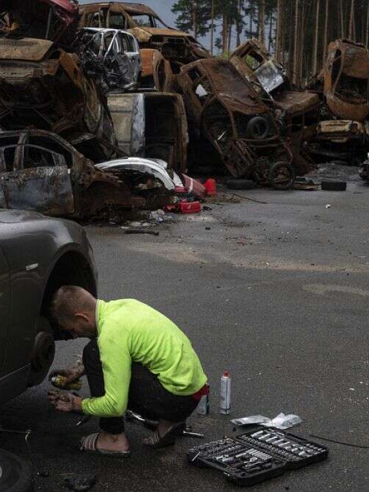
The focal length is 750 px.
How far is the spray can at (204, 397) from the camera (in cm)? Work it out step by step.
Edges: (207, 384), (202, 415)
Actual size ≈ 19.2 cm
Apparent size = √((207 - 202)² + (415 - 384)²) = 31 px
Distance = focal length · actual size / apparent size = 750 · 19.2 / 31 = 464.5 cm
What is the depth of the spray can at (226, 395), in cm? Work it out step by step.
Edges: (226, 370), (225, 414)
Actual size ≈ 26.3 cm
Apparent size = √((226 - 225)² + (414 - 370)²) = 44 px
Distance = focal length · actual size / apparent size = 750 · 26.3 / 44 = 448.3 cm
